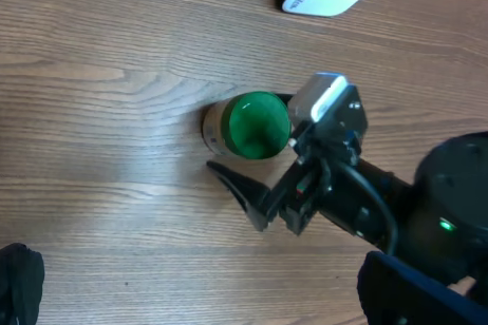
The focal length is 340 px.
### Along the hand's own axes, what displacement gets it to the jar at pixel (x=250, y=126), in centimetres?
5 cm right, 5 cm down and 23 cm forward

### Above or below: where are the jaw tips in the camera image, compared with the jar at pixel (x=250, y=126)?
below

